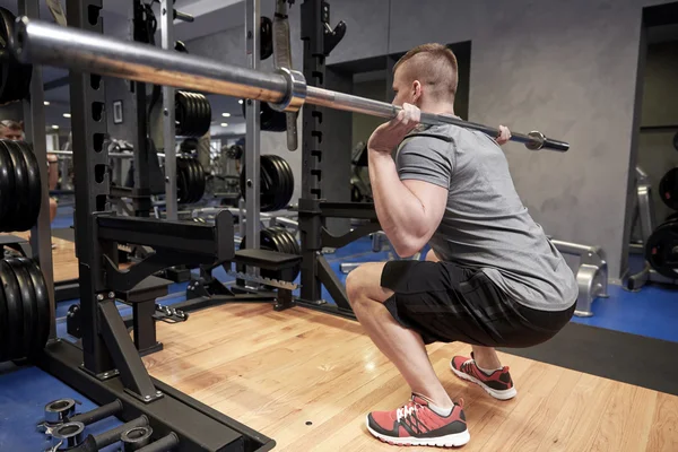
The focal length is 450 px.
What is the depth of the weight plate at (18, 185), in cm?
175.2
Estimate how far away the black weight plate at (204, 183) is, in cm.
371.1
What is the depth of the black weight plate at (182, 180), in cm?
362.3
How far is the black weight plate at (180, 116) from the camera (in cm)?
332.8
